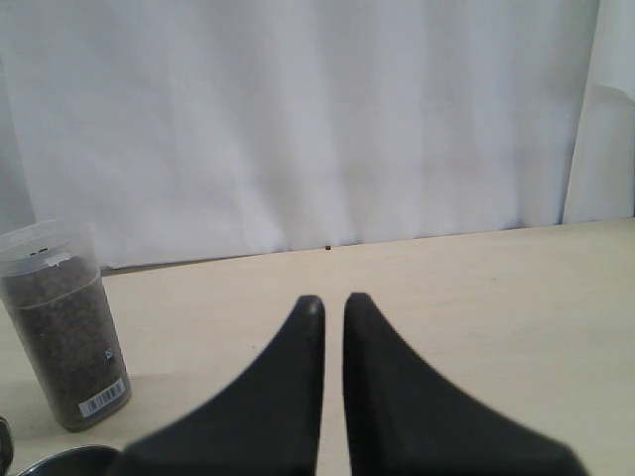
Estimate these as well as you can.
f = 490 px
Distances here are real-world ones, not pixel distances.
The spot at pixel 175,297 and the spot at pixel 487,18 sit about 537 mm from each other.
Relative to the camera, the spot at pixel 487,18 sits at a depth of 626 mm.
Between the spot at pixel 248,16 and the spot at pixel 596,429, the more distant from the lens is the spot at pixel 248,16.
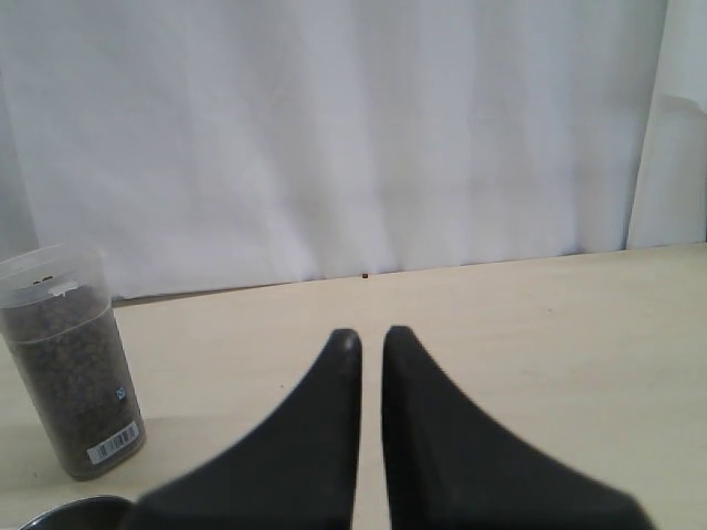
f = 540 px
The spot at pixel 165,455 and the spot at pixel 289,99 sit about 401 mm from each other.
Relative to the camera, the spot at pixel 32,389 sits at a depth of 400 mm.
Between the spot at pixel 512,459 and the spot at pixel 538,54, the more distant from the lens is the spot at pixel 538,54.
